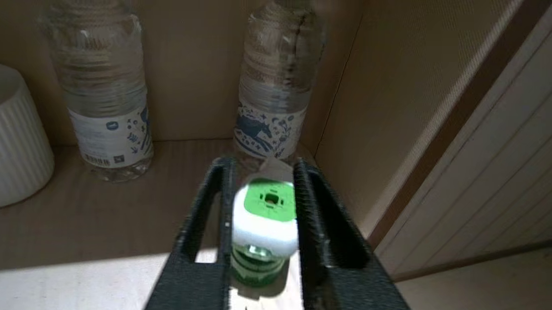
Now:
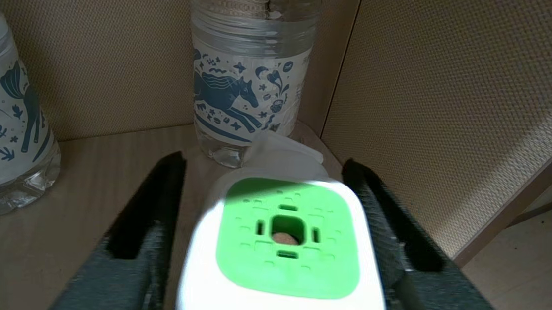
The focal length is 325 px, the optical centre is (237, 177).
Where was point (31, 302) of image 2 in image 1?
[143, 228]
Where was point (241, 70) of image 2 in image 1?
[263, 118]
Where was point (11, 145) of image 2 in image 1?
[137, 145]
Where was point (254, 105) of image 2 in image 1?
[270, 137]
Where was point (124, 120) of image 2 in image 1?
[190, 132]
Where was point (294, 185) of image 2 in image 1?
[278, 183]
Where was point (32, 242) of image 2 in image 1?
[139, 199]
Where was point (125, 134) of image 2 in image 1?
[189, 141]
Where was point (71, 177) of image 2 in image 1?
[158, 165]
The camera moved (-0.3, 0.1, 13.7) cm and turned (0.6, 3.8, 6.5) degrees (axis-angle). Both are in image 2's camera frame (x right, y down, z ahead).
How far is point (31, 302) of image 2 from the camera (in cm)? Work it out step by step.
Same point in image 1: (143, 228)
Lens distortion: small
With the camera's turn undone = (143, 228) rotated by (-0.6, -3.8, -6.5) degrees = (126, 244)
Disparity in x = 126 - 31 = 95 px
Pixels from centre = 126 - 237 = -111 px
Depth = (focal length * move right - pixels from centre * move ahead) / disparity = (325 * (-0.3) - (-111) * 13.7) / 95 = (-97.5 - (-1520.7)) / 95 = 1423.2 / 95 = 15.0 cm
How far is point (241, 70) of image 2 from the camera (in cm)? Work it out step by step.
Same point in image 1: (263, 118)
Lens distortion: small
With the camera's turn undone = (263, 118) rotated by (-0.6, -3.8, -6.5) degrees = (235, 120)
Disparity in y = 120 - 70 = 50 px
Pixels from centre = 120 - 177 = -57 px
Depth = (focal length * move down - pixels from centre * move ahead) / disparity = (325 * 0.1 - (-57) * 13.7) / 50 = (32.5 - (-780.9)) / 50 = 813.4 / 50 = 16.3 cm
